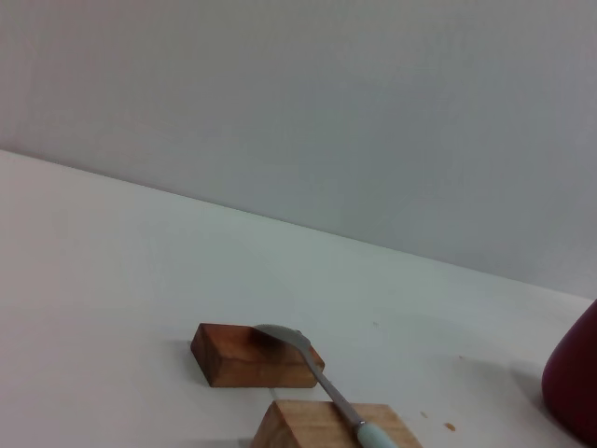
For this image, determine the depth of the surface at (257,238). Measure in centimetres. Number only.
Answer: 47.1
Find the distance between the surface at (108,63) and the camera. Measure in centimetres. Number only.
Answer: 42.1
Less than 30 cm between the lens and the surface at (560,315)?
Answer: nope
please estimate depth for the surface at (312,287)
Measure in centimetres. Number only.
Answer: 42.2
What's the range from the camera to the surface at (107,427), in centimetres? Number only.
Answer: 21.3
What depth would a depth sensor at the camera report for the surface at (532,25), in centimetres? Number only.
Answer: 54.3
